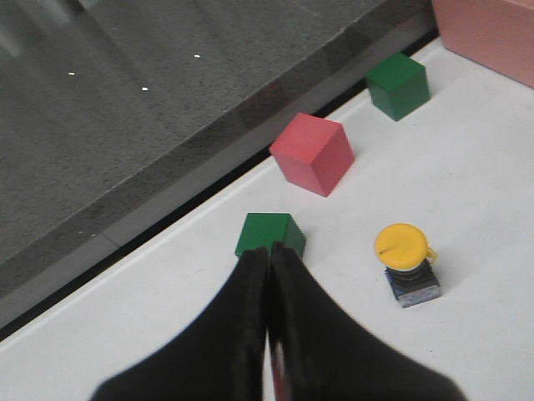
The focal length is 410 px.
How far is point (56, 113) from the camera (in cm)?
64.4
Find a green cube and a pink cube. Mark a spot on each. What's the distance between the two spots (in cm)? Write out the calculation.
Green cube: at (397, 83), depth ≈ 44.8 cm
Pink cube: at (312, 152), depth ≈ 42.1 cm
Offset across the image ≈ 12.2 cm
Depth offset = 44.8 − 42.1 = 2.7 cm
Distance = √(offset across the image² + depth offset²) = √(12.2² + 2.7²) = 12.5 cm
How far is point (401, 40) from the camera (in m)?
0.52
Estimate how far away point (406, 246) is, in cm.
30.0
